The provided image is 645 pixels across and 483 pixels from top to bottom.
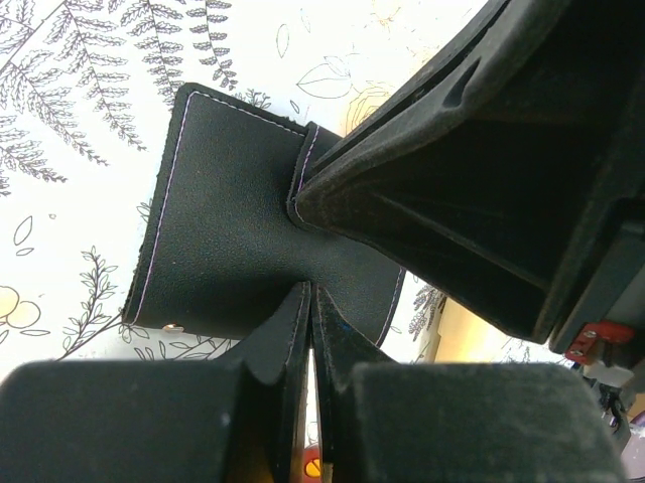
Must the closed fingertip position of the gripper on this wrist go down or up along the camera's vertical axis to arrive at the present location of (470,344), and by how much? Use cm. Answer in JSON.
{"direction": "down", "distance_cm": 3.0}

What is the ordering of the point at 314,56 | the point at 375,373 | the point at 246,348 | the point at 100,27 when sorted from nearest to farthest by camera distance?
the point at 375,373, the point at 246,348, the point at 100,27, the point at 314,56

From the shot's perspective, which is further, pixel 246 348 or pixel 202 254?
pixel 202 254

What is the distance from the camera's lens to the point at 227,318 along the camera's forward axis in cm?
14.3

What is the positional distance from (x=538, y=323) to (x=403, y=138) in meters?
0.051

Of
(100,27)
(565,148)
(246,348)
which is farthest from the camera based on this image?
(100,27)

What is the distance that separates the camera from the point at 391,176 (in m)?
0.093

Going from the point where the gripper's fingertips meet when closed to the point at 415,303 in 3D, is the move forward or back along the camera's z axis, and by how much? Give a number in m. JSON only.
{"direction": "forward", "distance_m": 0.051}

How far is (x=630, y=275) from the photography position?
0.064 m

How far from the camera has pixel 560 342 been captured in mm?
86

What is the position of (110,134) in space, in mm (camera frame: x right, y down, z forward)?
(-65, -35, 124)

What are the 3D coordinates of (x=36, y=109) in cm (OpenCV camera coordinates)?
(-8.1, -4.0, 11.3)

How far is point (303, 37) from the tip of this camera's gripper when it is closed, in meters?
0.099

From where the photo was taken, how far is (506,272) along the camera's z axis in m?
0.099

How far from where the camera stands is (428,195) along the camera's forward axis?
3.59 inches

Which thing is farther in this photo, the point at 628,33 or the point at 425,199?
the point at 425,199

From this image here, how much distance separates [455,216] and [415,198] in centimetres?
1.0

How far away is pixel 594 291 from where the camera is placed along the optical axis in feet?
0.230

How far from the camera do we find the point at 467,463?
0.029 m

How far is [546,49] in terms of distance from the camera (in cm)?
5.2

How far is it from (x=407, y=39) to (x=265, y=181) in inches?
3.96

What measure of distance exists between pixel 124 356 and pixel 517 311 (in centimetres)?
12.3

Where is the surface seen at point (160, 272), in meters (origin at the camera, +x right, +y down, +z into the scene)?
(-0.052, 0.009, 0.132)

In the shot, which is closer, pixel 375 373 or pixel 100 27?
pixel 375 373

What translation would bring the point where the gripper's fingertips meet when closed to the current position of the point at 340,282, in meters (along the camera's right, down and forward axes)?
(0.012, -0.003, 0.010)

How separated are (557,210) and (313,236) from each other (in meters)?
0.090

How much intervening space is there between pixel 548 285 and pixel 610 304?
0.034 ft
